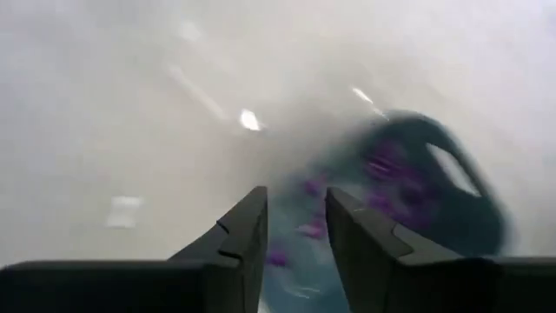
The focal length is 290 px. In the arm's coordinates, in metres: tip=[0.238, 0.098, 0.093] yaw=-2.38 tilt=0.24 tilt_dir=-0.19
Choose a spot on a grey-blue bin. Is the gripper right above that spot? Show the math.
Grey-blue bin: pixel (452, 216)
Where the gripper would land: (310, 157)
Offset right in the image: about 0.088 m
Offset up in the image: about -0.030 m
Image right, in the arm's axes = (cos(yaw), sin(yaw)) = (cos(-2.38), sin(-2.38)) = (-0.724, -0.690)
Image up, in the arm's axes = (-sin(yaw), cos(yaw)) = (0.690, -0.724)
Move = offset right * image right + offset up * image up = 0.088 * (-0.724, -0.690) + (-0.030) * (0.690, -0.724) = (-0.084, -0.039) m
Goal = tip + move = (0.238, 0.098) + (-0.084, -0.039) = (0.154, 0.059) m
Distance to move = sqrt((-0.084)^2 + (-0.039)^2) = 0.093 m
Lined up (within 0.02 m)? 0.093 >= 0.02, so no
